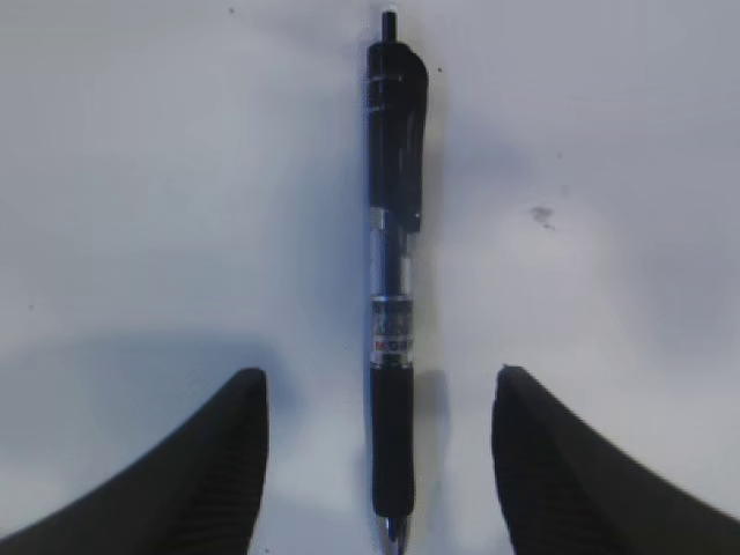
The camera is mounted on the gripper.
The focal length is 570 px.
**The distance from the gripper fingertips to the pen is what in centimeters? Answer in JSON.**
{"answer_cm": 2.8}

